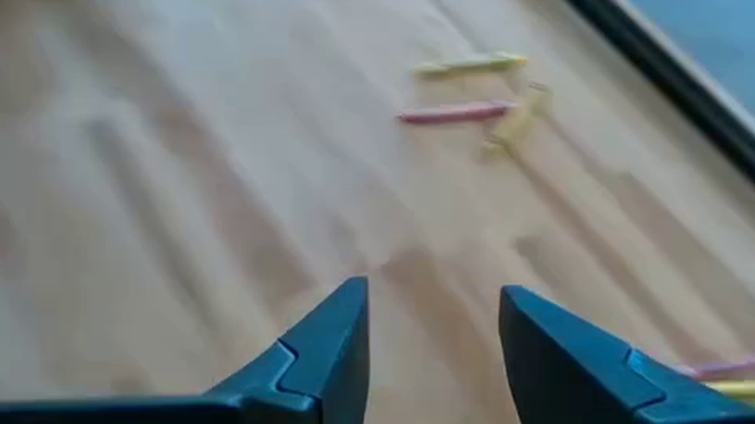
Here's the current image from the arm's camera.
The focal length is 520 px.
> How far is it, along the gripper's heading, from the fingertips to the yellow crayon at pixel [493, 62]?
~0.362 meters
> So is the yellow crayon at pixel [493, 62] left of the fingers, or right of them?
right
